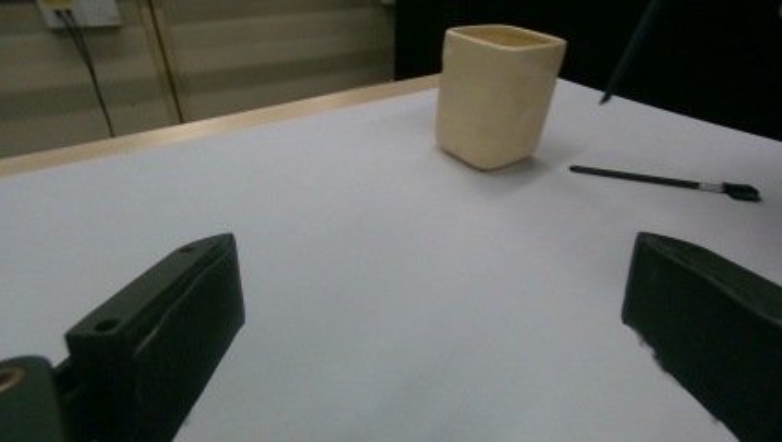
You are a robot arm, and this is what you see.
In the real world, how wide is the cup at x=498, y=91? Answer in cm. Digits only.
9.7
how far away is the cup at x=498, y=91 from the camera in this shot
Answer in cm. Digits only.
32.2
